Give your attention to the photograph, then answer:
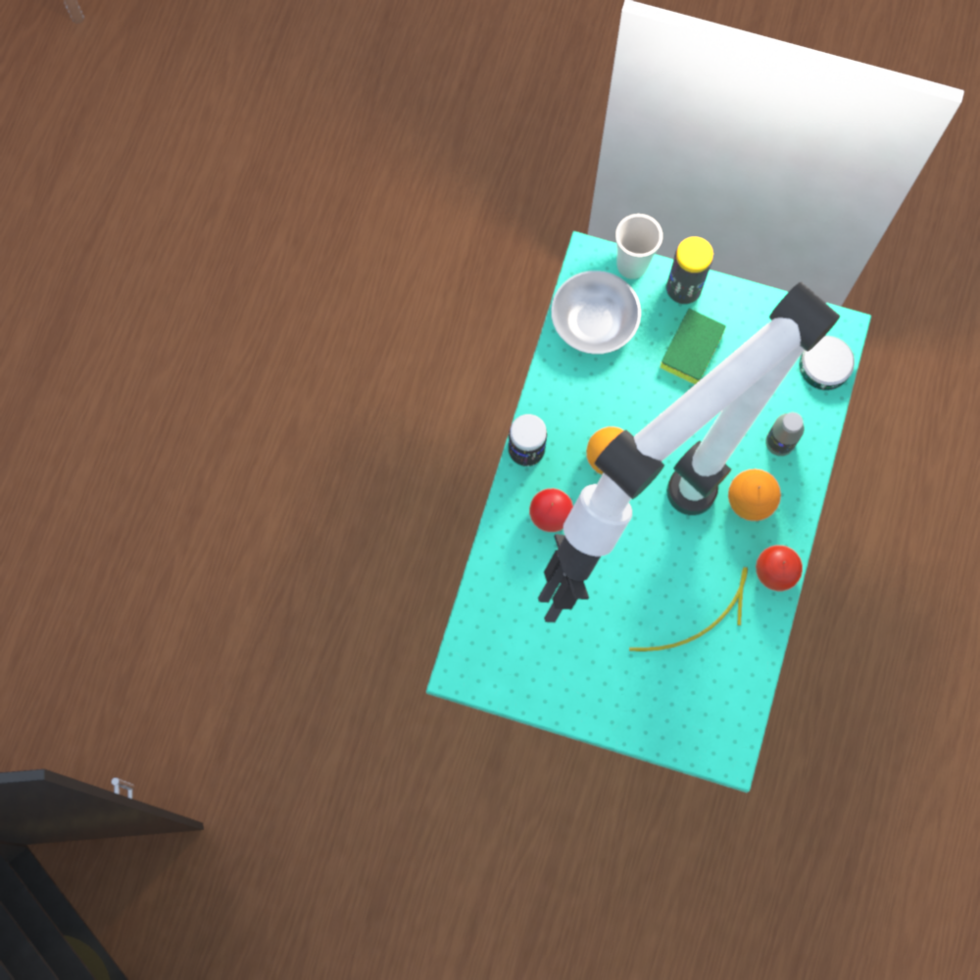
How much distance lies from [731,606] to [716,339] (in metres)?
0.437

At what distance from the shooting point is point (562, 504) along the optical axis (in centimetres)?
233.1

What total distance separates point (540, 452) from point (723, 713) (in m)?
0.493

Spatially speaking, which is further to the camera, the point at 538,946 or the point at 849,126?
the point at 538,946

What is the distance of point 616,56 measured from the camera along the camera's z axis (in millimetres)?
2443

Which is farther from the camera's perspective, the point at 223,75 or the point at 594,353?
the point at 223,75

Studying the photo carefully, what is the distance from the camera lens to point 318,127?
3.380 m

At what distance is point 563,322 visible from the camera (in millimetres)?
2465

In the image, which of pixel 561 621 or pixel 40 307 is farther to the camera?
pixel 40 307

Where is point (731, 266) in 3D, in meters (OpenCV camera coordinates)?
(0.486, -0.450, 3.021)

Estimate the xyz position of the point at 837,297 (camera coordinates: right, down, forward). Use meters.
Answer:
(0.696, -0.386, 3.010)

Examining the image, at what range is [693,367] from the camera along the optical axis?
242.9cm

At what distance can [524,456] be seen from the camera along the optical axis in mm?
2353

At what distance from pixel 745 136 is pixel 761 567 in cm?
75.9

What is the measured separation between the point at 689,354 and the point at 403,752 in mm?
1058

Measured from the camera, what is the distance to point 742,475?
2.345 m

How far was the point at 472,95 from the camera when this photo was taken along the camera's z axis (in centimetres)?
340.5

